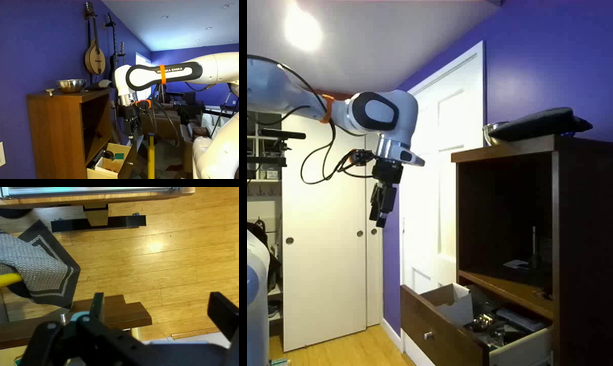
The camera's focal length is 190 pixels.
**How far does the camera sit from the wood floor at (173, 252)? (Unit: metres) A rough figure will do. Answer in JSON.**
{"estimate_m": 1.4}

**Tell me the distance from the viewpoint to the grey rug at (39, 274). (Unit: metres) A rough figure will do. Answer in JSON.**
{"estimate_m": 1.2}

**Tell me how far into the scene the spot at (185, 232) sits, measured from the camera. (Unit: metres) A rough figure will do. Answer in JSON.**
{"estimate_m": 1.4}

